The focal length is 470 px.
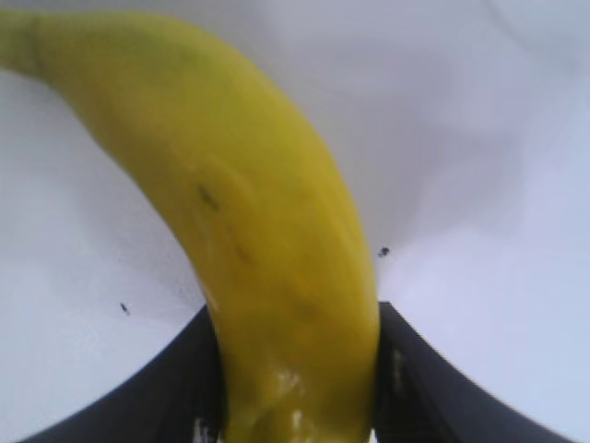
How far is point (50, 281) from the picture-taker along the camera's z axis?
5.01 inches

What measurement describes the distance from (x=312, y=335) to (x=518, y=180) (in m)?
0.08

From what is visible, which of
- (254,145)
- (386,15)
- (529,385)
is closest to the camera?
(254,145)

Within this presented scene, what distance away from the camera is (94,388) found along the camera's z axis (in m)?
0.14

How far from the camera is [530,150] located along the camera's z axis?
0.13 m

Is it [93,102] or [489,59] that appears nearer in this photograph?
[93,102]

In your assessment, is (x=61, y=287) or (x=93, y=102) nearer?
(x=93, y=102)

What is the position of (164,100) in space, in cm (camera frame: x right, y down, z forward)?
(-2.4, -2.0, 8.7)

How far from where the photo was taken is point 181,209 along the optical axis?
3.49 inches

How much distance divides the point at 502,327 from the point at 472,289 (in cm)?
1.6

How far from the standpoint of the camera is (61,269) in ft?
0.41

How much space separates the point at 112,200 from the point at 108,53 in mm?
42

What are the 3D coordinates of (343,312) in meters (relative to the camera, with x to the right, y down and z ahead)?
(0.009, 0.020, 0.092)

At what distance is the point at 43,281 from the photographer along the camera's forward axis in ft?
0.42

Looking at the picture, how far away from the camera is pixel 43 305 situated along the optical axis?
0.13m

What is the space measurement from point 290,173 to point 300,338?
0.103 ft

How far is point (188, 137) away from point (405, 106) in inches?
2.37

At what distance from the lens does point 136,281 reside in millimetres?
129

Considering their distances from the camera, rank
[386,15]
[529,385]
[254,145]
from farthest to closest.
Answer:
[529,385], [386,15], [254,145]

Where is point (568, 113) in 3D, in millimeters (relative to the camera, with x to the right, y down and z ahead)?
(71, -26, 125)

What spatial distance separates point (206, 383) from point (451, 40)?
0.317ft

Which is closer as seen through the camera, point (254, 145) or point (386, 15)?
point (254, 145)

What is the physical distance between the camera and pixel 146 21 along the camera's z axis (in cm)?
9.0
